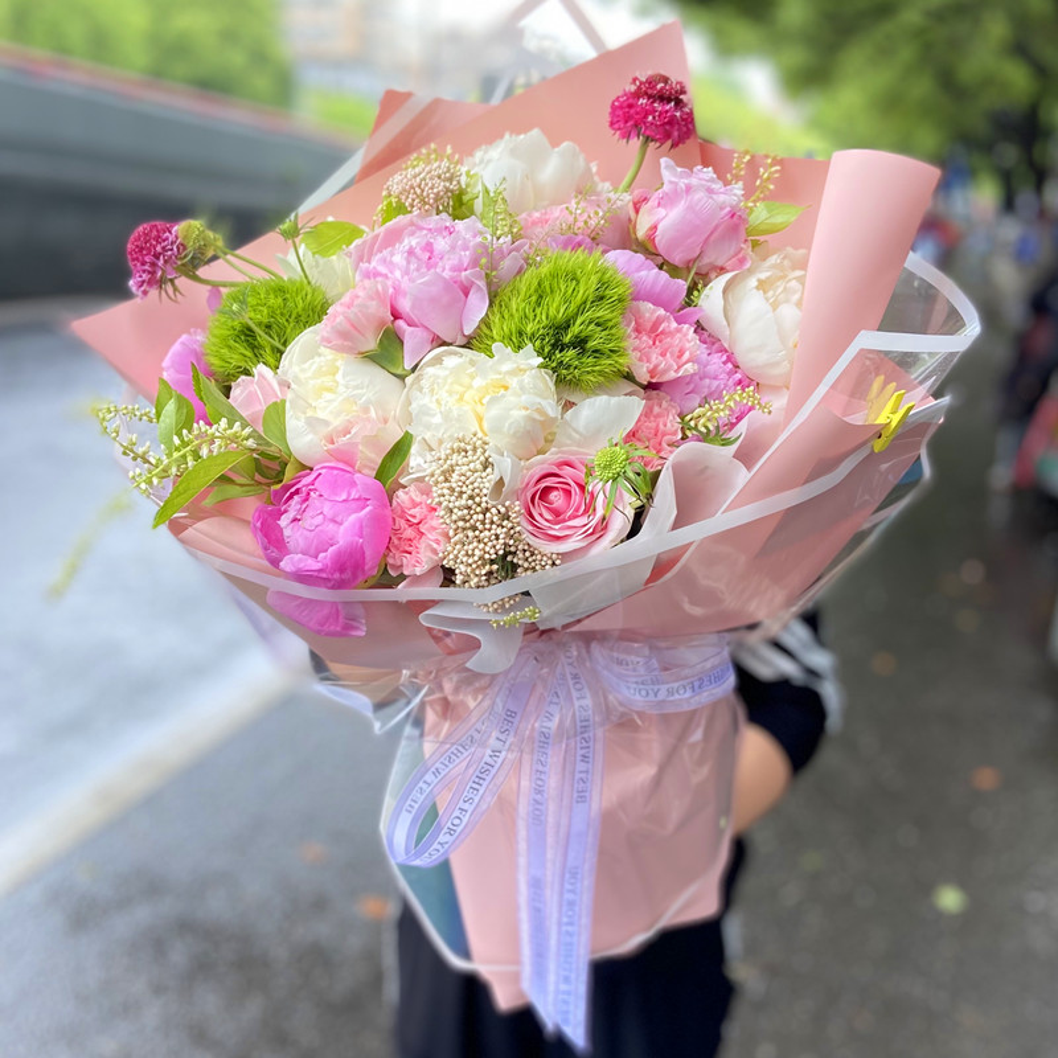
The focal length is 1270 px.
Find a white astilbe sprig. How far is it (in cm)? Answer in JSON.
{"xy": [173, 454], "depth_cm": 72.2}
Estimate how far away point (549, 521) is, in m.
0.71
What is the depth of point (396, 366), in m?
0.75
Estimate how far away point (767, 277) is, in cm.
77.8
